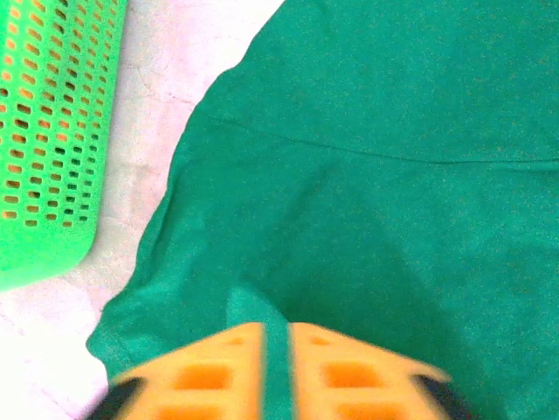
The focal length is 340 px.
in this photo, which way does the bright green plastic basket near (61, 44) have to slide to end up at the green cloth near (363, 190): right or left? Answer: right
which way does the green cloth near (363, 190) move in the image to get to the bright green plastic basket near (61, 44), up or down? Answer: up
